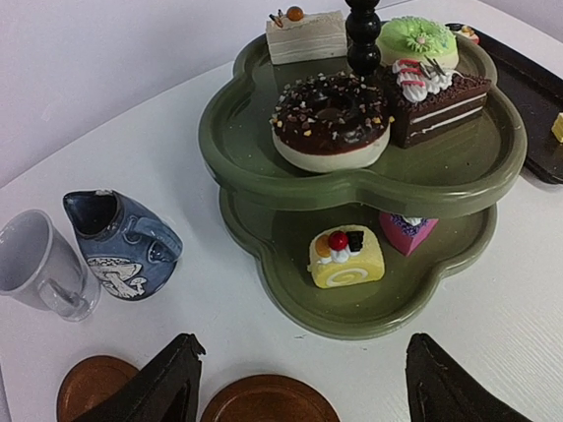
Operator: What forward advance puts the fingertips level with the brown saucer at [263, 397]? Give it in centimeters. Just the number.
Robot: 6.4
Operator: At what distance from the camera does the pink cake at [406, 234] appear? Give it in centimeters. Just the number.
Robot: 27.4
Operator: Would you say the yellow cake at [346, 255] is less than 36 cm from the gripper's fingertips?
Robot: yes
Operator: Quick one: fingertip distance to the chocolate doughnut? Give it in centimeters. Just the number.
Robot: 11.9
Operator: how much sideways and how much vertical for the gripper to target the brown saucer at [263, 397]
Give it in centimeters.
Robot: left: 3.2, then down: 15.4
